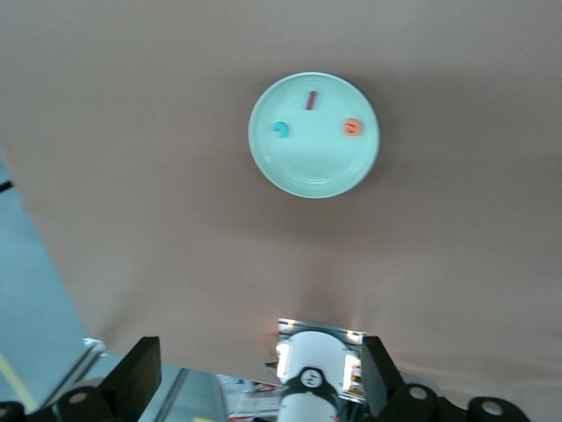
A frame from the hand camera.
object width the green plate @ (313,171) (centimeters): 19.9
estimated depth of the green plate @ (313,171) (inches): 22.1
